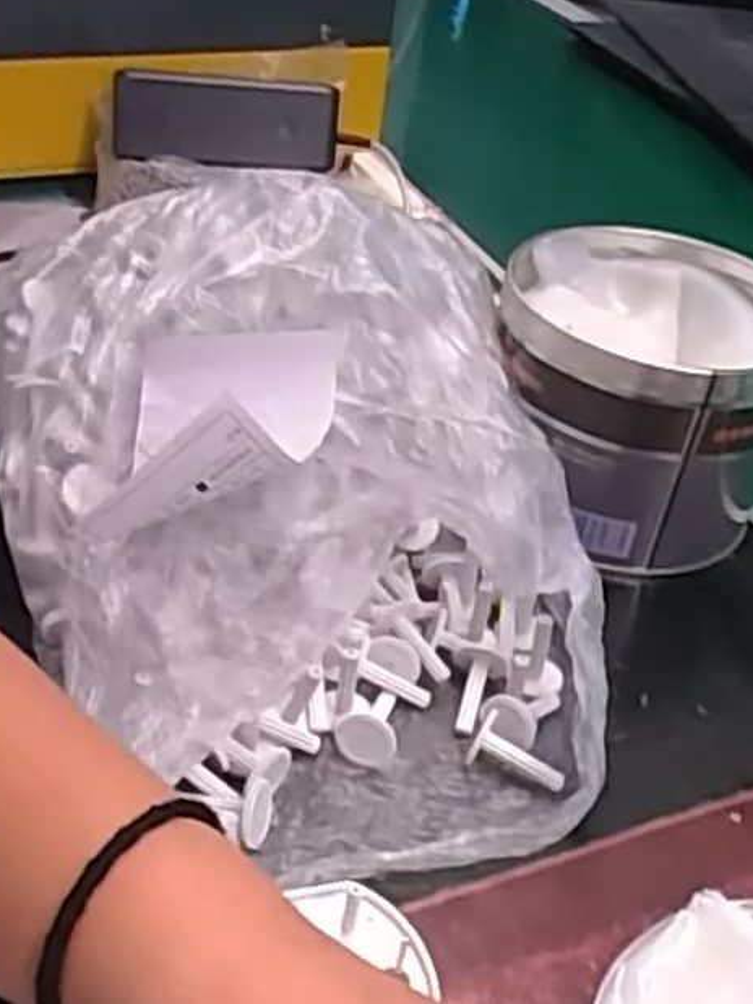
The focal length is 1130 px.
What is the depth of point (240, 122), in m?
0.640
